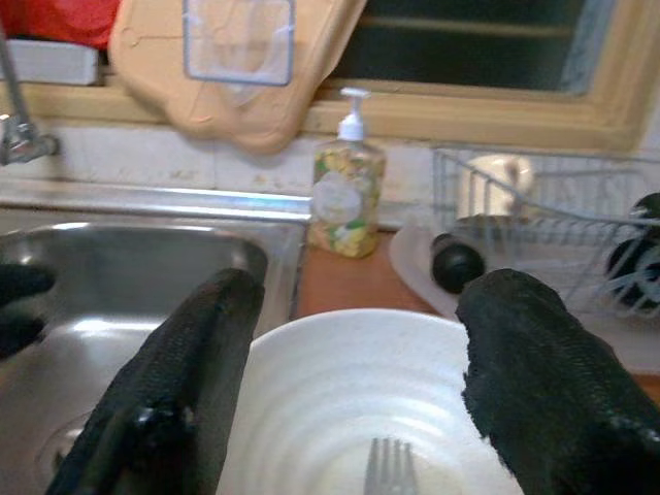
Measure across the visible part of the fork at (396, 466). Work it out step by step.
True size ≈ 2.3 cm
Edges: (367, 466), (414, 466)
Size in pixels = 414 - 367 = 47 px
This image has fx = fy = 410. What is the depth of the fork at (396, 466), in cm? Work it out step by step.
Distance from the camera = focal length × true size / size in pixels = 410 × 2.3 / 47 = 20.1 cm
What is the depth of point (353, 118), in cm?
45.2
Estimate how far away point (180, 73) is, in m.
0.542
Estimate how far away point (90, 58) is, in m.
0.582
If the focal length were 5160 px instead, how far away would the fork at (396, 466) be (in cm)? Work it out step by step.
Distance from the camera = focal length × true size / size in pixels = 5160 × 2.3 / 47 = 252.5 cm
